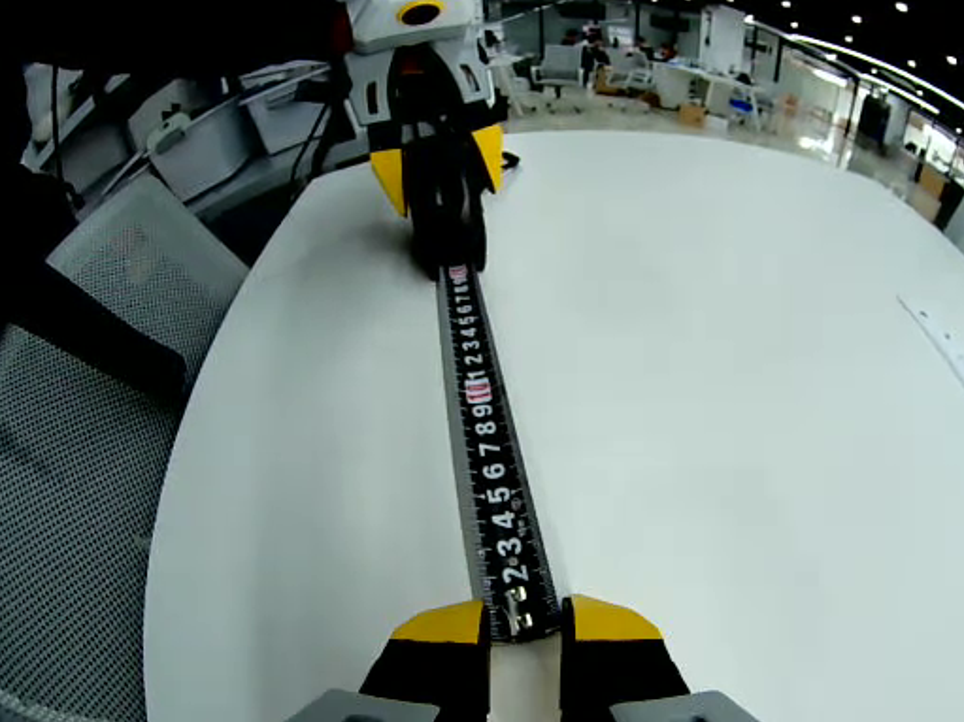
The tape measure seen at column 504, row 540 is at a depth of 13.0 centimetres.
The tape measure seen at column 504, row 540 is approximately 2.5 centimetres in width.
